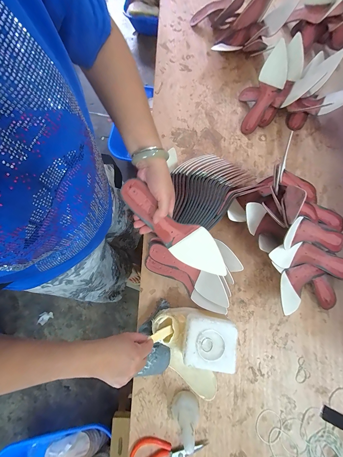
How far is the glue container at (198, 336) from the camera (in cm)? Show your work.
Opposite edges: (152, 329), (237, 346)
Actual size ≈ 21.8 cm
Size in the image = √((237 − 152)² + (346 − 329)²) = 87 px
Focal length ≈ 200 px
Distance from the camera = focal length × actual size / size in the image = 200 × 21.8 / 87 = 50.1 cm
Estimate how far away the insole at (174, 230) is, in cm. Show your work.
Opposite edges: (120, 191), (226, 271)
Actual size ≈ 27.1 cm
Size in the image = √((226 − 120)² + (271 − 191)²) = 133 px
Distance from the camera = focal length × actual size / size in the image = 200 × 27.1 / 133 = 40.8 cm
